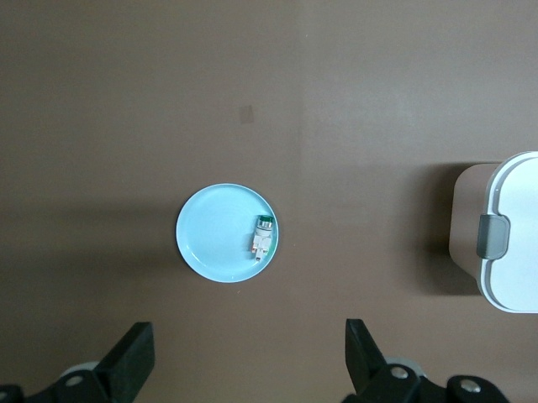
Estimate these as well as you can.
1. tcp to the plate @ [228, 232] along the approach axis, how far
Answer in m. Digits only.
0.437
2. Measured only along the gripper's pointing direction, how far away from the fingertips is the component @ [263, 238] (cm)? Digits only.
40.6
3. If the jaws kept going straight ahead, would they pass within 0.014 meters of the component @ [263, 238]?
no
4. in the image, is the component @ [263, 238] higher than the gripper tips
yes
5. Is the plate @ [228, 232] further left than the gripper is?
yes
